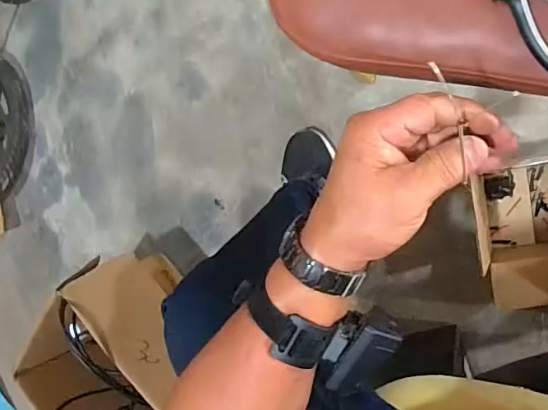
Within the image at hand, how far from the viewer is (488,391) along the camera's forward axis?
56.1cm

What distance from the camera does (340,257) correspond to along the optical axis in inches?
11.78

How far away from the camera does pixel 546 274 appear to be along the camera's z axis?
0.62m

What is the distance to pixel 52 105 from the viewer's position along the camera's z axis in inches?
44.04

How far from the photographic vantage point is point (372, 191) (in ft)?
0.93

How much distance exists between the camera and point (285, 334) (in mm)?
325

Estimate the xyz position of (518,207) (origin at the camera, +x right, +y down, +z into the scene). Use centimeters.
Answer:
(37.9, 1.1, 72.7)

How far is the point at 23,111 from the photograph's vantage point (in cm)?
114.7

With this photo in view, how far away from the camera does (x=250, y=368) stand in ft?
1.10

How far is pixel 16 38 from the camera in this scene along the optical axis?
3.860 ft
